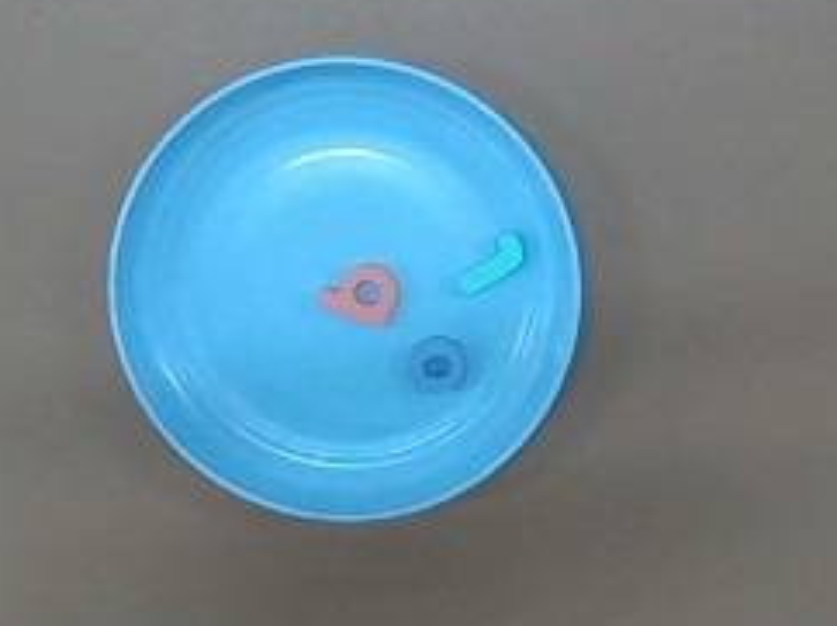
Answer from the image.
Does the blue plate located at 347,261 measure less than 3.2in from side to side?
no
